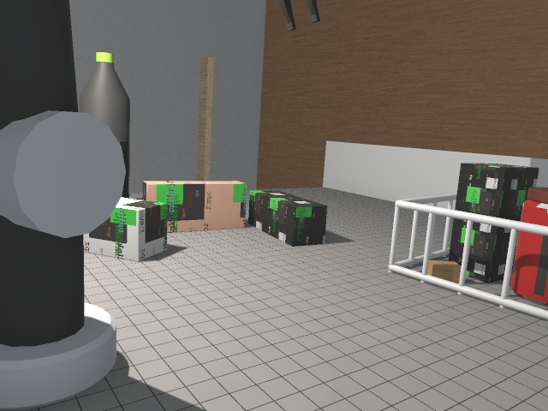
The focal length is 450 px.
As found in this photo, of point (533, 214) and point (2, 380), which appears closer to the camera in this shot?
point (2, 380)

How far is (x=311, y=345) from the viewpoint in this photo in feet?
1.355

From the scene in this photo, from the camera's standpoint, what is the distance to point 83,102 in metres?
0.797

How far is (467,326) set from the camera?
476 millimetres

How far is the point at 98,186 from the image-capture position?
0.317 metres

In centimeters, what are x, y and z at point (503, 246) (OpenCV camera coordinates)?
(32.4, 5.7, 63.1)

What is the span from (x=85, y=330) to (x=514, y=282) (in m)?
0.516

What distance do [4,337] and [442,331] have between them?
1.281 ft

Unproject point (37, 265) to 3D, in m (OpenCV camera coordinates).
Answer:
(-0.161, 0.041, 0.305)

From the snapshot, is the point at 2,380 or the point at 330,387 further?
the point at 330,387

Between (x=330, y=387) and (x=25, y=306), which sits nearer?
(x=25, y=306)

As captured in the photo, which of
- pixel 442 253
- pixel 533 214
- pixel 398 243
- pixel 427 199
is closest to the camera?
pixel 533 214

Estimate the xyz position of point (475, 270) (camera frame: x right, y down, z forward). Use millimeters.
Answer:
(288, 92, 640)

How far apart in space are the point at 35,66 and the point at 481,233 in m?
0.576

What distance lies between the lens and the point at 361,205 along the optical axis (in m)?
1.241

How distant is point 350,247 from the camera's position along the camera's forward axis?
78.2 cm

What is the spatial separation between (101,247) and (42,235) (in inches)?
14.03

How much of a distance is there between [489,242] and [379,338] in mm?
281

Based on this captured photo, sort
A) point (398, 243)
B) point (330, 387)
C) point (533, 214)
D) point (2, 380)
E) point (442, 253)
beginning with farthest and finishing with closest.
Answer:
point (398, 243) → point (442, 253) → point (533, 214) → point (330, 387) → point (2, 380)

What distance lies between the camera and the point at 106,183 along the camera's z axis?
0.323 m

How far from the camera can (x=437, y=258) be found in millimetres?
744

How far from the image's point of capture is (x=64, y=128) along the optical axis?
28.8 centimetres

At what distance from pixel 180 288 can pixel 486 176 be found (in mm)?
437
